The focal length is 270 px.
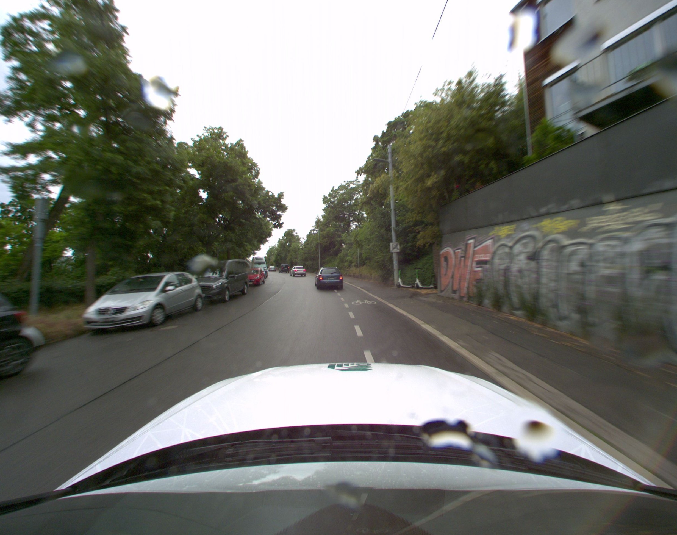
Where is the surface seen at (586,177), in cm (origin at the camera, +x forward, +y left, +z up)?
(464, -446, 161)

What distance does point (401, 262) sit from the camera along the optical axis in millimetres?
19120

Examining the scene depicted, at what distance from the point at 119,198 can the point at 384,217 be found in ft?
48.3

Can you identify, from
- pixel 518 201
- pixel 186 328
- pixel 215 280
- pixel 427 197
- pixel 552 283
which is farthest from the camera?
pixel 215 280

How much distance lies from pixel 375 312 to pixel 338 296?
457 cm

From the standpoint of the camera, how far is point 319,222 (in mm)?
53066

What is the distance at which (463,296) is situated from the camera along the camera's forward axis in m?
9.02

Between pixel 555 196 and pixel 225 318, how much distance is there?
354 inches

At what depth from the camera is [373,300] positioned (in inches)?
449

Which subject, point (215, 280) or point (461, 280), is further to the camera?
point (215, 280)

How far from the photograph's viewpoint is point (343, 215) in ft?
134

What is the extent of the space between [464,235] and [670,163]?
5858 mm

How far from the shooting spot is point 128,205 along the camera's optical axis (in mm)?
9322

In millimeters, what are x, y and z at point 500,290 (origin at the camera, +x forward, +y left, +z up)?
(7053, -4358, -596)

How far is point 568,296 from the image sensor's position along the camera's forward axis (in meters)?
4.94

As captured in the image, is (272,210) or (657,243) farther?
(272,210)

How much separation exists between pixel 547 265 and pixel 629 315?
166 cm

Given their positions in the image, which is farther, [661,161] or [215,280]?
[215,280]

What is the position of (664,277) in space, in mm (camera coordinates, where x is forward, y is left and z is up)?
(3513, -4444, -136)

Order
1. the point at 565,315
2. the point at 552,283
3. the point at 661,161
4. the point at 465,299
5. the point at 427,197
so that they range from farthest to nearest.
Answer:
the point at 427,197, the point at 465,299, the point at 552,283, the point at 565,315, the point at 661,161

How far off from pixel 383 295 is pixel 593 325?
8315 millimetres

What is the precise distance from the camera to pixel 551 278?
5438mm

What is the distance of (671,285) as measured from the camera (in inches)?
122
